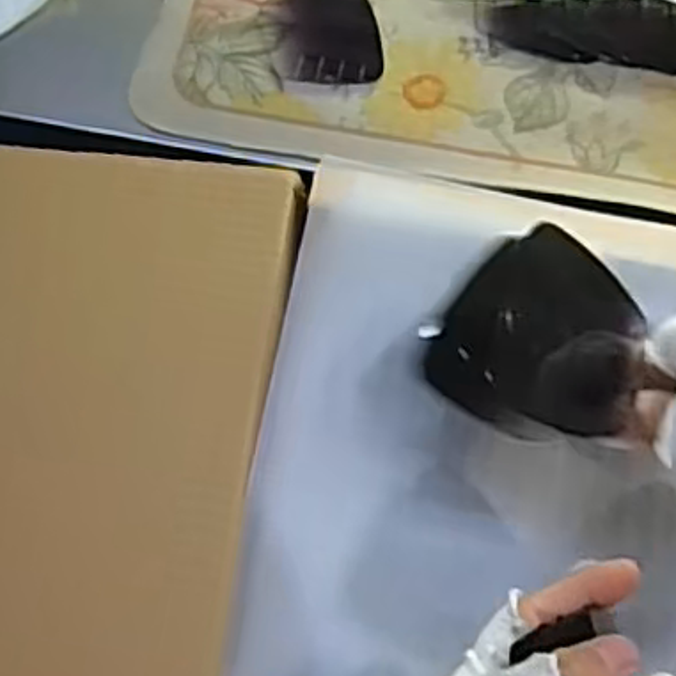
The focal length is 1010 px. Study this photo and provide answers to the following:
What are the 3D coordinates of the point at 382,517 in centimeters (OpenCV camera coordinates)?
(1.8, 7.2, 44.6)

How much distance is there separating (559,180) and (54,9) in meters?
0.291

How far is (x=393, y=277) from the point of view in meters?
0.452

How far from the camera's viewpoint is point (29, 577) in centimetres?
45.7

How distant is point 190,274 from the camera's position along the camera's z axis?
47.3cm

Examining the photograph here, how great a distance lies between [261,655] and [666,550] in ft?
0.564

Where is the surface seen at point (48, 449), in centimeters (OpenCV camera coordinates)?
(-13.0, 4.9, 46.5)

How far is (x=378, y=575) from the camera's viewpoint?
1.449 feet

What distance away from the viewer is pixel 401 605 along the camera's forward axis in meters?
0.440

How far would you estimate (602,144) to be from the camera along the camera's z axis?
1.690 ft

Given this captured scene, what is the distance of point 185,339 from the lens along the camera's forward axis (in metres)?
0.469

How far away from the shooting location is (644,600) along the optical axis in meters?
0.444

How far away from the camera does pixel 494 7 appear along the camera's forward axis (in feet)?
1.773

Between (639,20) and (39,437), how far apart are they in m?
0.373

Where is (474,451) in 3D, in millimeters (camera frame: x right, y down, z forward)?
(58, 46, 452)
